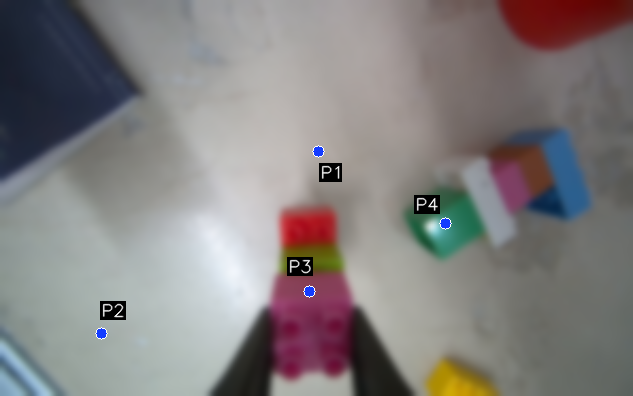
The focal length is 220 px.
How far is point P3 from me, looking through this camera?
3.5 inches
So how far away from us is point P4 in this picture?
6.3 inches
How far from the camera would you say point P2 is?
7.3 inches
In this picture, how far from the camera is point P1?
6.9 inches
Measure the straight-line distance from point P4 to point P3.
4.7 inches
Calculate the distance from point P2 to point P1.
9.1 inches
